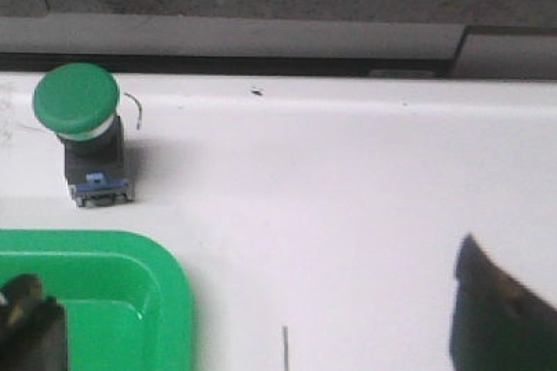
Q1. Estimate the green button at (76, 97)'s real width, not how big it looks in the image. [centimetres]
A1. 4cm

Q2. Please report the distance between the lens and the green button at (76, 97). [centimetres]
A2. 30cm

